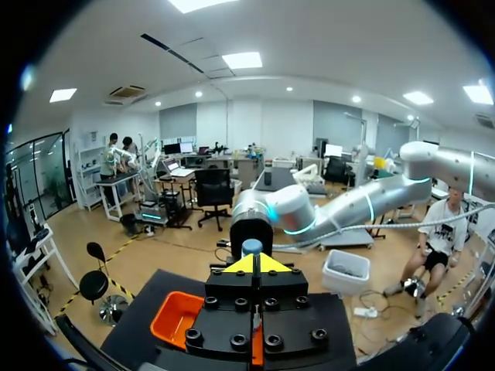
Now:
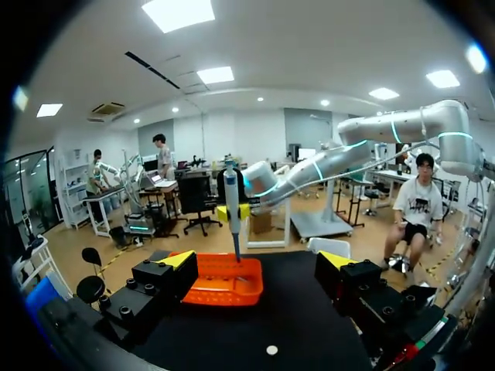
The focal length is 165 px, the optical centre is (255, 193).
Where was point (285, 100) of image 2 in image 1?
[316, 92]
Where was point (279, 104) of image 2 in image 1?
[309, 96]
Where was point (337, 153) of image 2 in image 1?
[395, 186]
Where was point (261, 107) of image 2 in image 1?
[289, 97]
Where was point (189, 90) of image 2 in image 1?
[213, 75]
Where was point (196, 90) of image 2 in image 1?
[221, 75]
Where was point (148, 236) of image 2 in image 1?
[160, 225]
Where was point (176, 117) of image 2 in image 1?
[200, 102]
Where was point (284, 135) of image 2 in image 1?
[311, 128]
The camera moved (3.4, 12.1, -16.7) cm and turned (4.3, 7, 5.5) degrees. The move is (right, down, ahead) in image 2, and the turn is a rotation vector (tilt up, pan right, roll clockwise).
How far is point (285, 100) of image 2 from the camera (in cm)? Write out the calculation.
In image 1: (316, 92)
Lens distortion: too large to triangulate
Estimated depth ≈ 390.8 cm
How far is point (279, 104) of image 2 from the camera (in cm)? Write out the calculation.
In image 1: (309, 96)
Lens distortion: too large to triangulate
Estimated depth ≈ 438.2 cm
